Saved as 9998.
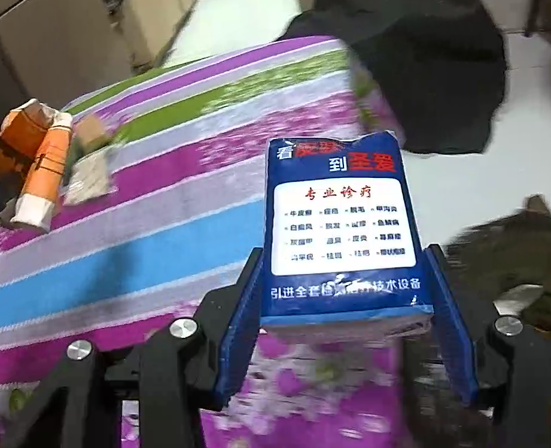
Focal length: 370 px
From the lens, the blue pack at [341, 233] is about 0.11 m away.
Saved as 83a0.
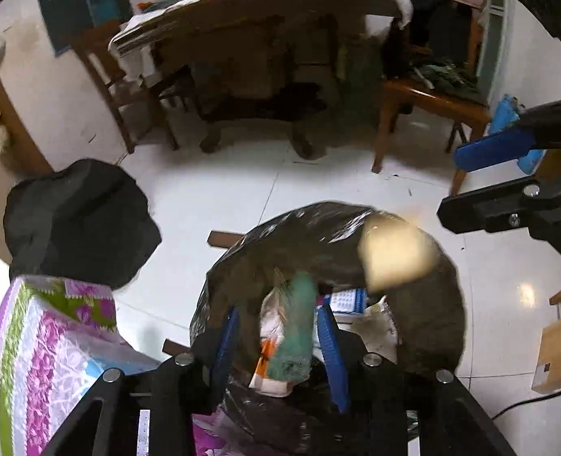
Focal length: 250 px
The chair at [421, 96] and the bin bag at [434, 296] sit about 0.72 m from each other.
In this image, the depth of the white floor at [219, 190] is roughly 1.02 m.
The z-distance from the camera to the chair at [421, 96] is 0.64 m.
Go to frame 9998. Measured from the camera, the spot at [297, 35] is 1.23 m away.
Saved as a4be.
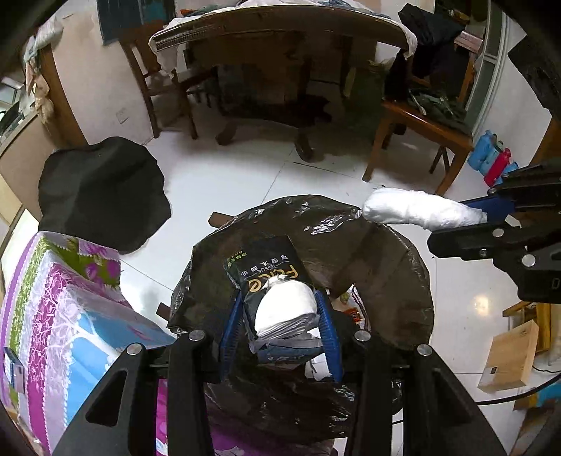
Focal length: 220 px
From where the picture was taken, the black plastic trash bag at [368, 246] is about 0.24 m away.
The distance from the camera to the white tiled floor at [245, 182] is 0.94 m.
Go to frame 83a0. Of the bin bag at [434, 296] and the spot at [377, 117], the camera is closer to the bin bag at [434, 296].
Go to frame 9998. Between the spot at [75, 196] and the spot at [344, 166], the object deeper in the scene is the spot at [75, 196].
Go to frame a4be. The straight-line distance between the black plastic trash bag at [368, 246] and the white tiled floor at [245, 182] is 0.79 m.
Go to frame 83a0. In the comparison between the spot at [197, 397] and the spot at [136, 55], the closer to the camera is the spot at [197, 397].
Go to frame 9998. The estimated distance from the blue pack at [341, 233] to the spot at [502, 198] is 0.90 m.
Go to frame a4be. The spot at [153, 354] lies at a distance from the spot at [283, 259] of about 0.08 m.
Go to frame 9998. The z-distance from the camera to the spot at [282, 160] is 0.13 m.
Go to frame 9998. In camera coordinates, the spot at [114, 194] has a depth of 0.41 m.
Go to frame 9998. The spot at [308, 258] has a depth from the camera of 0.11 m.
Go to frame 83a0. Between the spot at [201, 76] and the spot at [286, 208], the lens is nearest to the spot at [286, 208].
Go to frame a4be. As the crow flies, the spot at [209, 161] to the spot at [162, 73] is 0.92 m.
